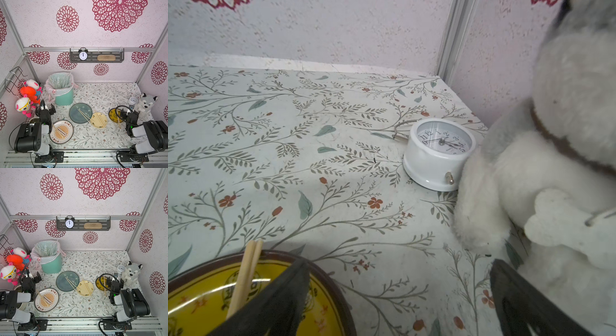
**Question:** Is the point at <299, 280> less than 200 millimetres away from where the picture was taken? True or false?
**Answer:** True

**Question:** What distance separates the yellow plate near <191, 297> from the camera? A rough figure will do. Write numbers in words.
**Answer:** One hundred twenty-nine millimetres

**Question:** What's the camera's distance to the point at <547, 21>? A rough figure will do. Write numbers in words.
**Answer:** Two hundred fifty-seven millimetres

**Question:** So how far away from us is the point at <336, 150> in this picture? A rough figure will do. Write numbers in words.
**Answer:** Two hundred fifty-nine millimetres

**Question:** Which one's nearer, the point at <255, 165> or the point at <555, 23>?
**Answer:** The point at <555, 23>

